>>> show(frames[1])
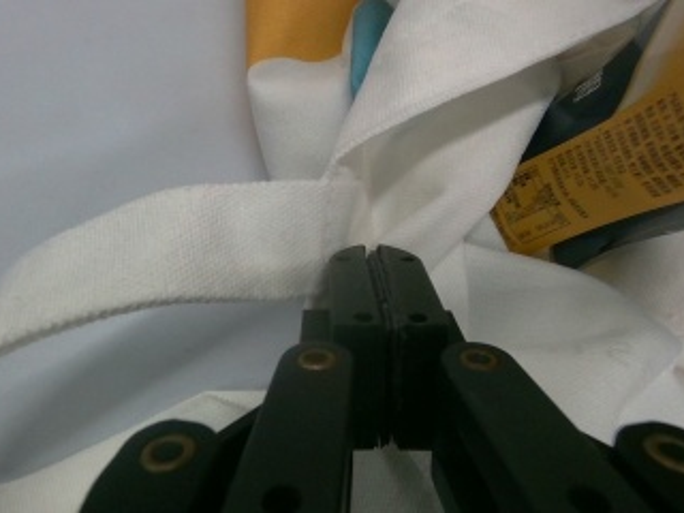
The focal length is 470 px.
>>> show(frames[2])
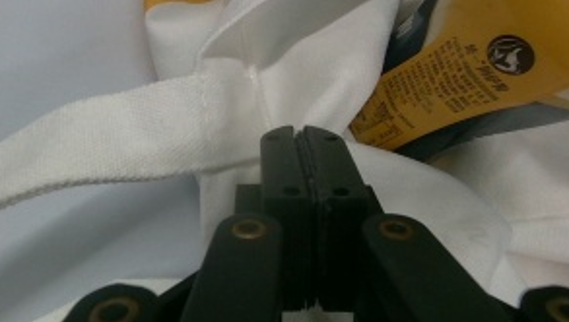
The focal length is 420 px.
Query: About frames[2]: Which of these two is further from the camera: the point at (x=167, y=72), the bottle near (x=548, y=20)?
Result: The point at (x=167, y=72).
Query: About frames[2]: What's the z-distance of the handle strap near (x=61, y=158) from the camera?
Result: Roughly 8.7 cm.
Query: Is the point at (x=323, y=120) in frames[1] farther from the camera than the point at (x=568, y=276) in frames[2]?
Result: No.
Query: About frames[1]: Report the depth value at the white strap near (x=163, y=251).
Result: Roughly 8.6 cm.
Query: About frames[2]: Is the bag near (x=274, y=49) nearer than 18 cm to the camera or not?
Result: Yes.
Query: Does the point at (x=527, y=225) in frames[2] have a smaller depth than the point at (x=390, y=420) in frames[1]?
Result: No.
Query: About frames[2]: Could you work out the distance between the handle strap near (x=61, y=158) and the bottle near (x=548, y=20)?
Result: Roughly 11.1 cm.
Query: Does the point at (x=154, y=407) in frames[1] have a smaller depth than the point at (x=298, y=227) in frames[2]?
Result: No.
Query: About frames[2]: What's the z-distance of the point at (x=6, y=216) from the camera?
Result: Roughly 15.4 cm.
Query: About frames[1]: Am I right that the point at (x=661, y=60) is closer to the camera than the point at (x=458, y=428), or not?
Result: No.
